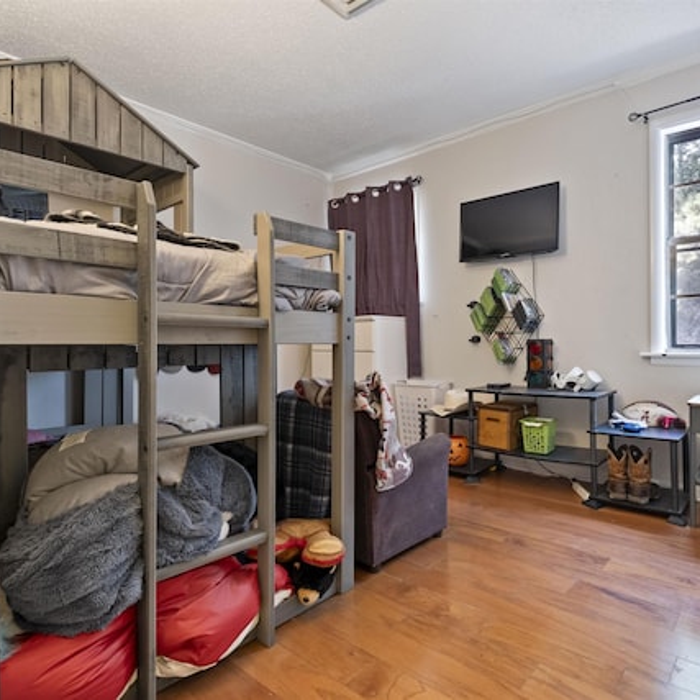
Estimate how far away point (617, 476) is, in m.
2.60
